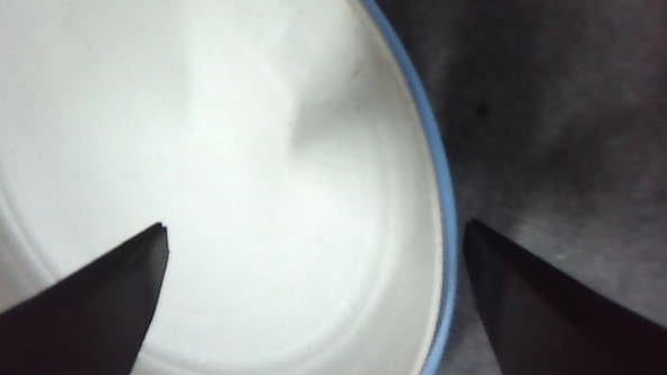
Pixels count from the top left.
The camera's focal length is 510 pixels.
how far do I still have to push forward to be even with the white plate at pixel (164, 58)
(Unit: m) 0.070
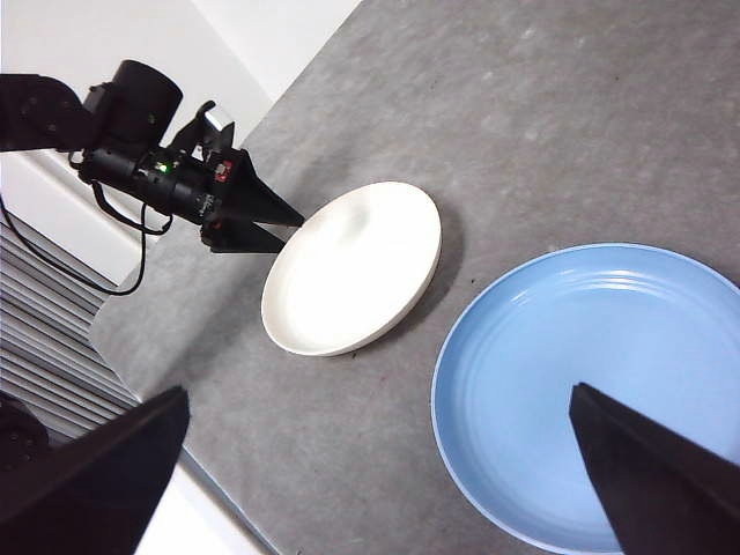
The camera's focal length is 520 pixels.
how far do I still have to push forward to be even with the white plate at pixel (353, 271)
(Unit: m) 0.378
